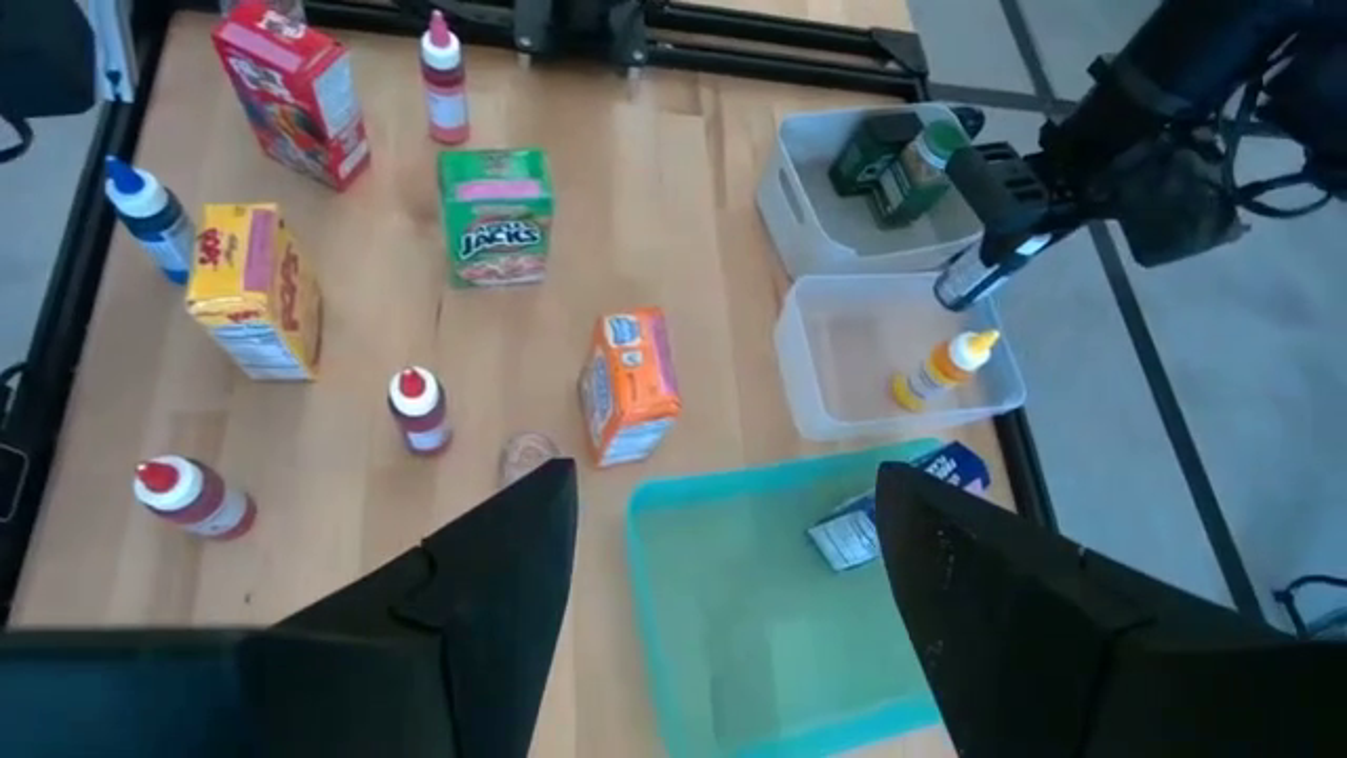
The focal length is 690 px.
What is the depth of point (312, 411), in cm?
48.5
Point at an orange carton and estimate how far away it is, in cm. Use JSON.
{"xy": [628, 386], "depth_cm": 41.2}
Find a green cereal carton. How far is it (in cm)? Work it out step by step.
Position in the image: (493, 180)
Edge pixels: (445, 217), (550, 217)
Apparent size = 550 − 445 = 105 px
Physical size ≈ 7.0 cm
Distance = focal length × physical size / apparent size = 690 × 7.0 / 105 = 46.0 cm
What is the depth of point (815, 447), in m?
0.564
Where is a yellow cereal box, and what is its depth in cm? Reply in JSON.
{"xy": [255, 302], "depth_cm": 38.6}
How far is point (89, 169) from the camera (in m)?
0.512
